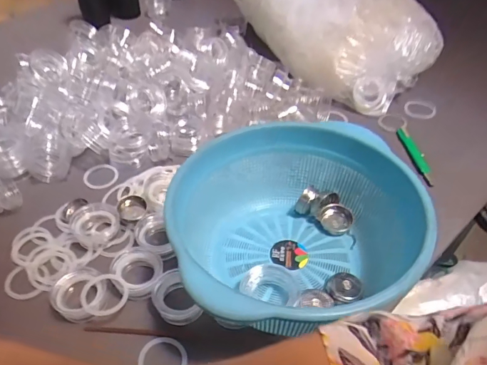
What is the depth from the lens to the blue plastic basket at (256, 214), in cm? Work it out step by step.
Opposite edges: (164, 228), (437, 228)
True size across the view ≈ 32.5 cm
Size in the image = 437 − 164 = 273 px
Focal length ≈ 400 px
Distance = focal length × true size / size in the image = 400 × 32.5 / 273 = 47.6 cm
